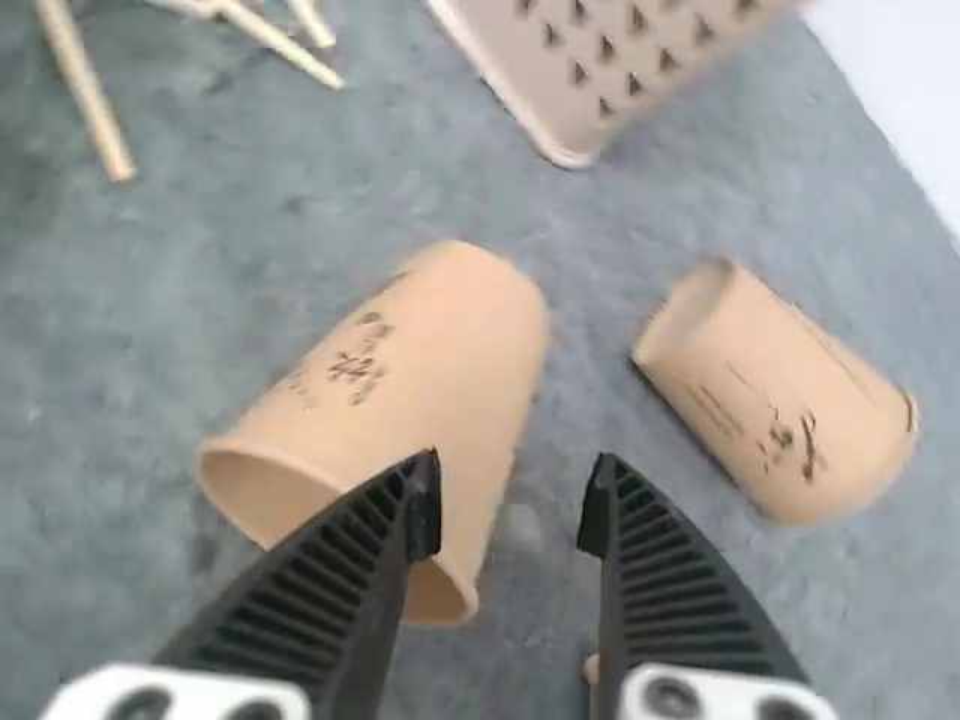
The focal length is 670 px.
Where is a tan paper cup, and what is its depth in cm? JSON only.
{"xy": [804, 423], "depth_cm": 23.8}
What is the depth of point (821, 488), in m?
0.24
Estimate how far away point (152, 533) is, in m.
0.17
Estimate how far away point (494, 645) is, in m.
0.22
